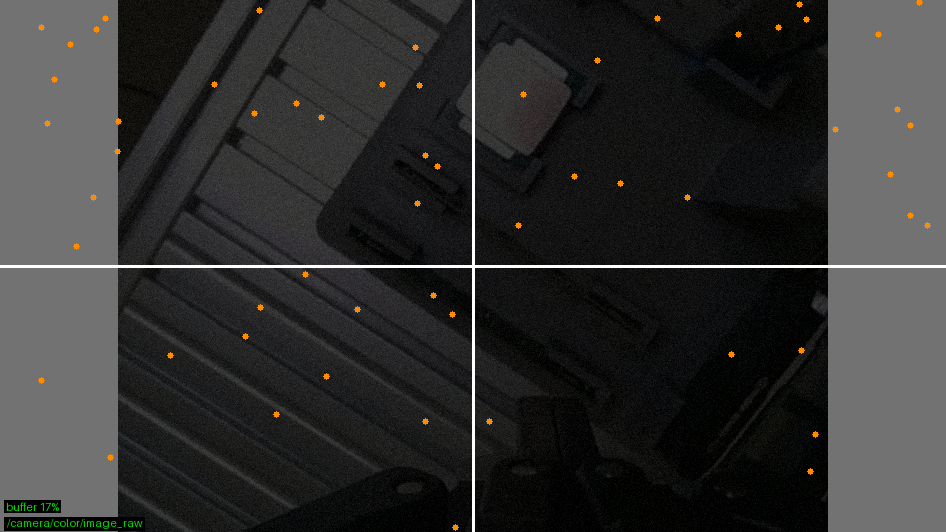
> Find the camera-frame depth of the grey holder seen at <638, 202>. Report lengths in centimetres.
roughly 32.8 centimeters
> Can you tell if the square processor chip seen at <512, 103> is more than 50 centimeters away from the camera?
no
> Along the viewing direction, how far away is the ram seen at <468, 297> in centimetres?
roughly 33.8 centimeters
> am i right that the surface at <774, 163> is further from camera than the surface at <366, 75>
no
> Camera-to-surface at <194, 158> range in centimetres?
roughly 34.5 centimeters
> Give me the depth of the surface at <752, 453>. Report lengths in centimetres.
roughly 35.0 centimeters
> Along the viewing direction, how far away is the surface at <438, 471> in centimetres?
roughly 35.5 centimeters
